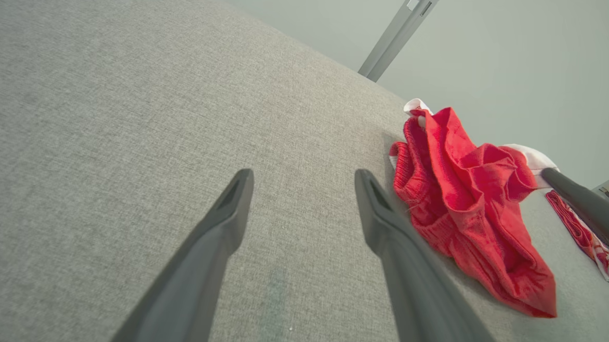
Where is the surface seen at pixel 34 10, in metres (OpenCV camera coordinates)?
(-0.215, -0.128, 0.176)

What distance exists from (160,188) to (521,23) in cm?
88.3

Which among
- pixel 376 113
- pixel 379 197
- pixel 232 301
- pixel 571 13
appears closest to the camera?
pixel 379 197

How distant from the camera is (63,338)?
9.4 centimetres

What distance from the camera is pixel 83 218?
0.12 metres

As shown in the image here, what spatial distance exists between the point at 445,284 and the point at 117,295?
0.13m

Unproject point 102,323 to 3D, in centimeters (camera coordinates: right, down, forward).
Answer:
(-8.5, 6.5, 10.2)

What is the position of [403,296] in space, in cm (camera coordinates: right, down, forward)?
(2.5, 3.2, 6.5)

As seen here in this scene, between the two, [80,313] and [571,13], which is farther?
[571,13]

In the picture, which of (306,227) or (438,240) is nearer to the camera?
(306,227)

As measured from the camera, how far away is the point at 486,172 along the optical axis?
18.4 centimetres

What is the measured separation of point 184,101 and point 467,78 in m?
0.81

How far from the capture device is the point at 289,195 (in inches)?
6.99

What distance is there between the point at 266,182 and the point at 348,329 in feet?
0.34

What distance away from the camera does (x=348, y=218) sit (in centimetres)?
18.9

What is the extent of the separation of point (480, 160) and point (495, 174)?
0.057 feet

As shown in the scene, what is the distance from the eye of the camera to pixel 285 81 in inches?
10.53

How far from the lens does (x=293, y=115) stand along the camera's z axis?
0.765ft

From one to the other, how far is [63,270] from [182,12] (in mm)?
280

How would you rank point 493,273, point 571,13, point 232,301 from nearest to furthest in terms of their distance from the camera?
point 232,301 → point 493,273 → point 571,13

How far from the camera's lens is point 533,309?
0.21 metres

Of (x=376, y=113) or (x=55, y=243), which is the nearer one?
(x=55, y=243)

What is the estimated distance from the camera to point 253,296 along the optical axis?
0.13 m
